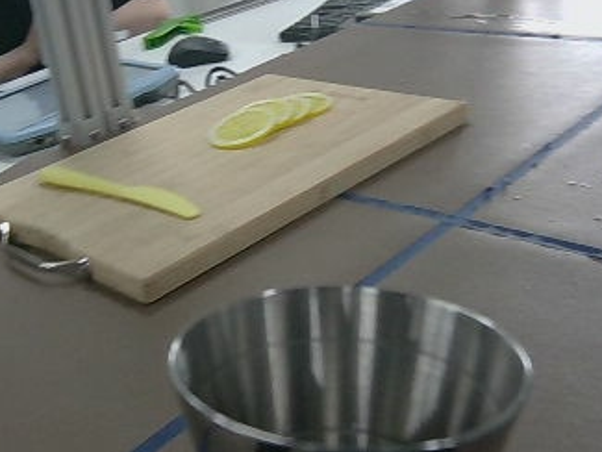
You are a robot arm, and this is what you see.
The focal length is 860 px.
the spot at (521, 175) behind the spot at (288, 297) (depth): 40cm
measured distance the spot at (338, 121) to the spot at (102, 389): 33cm
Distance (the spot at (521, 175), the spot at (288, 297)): 43cm
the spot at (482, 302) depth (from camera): 47cm
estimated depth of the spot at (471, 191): 59cm
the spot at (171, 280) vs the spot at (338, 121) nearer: the spot at (171, 280)
